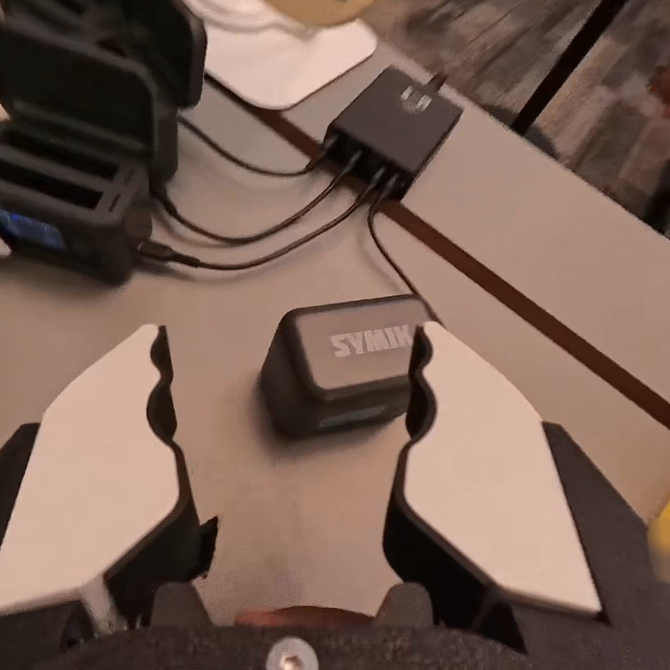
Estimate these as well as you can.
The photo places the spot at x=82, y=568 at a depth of 58 mm.
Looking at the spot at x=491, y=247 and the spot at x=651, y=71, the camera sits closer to the spot at x=491, y=247.
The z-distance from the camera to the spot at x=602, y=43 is 2255 mm.
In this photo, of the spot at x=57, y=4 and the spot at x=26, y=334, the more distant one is the spot at x=57, y=4.
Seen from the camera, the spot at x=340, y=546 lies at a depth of 210 mm.
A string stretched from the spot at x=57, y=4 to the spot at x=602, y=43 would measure 2673 mm.
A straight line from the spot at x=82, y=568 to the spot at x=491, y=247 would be 332 mm long.
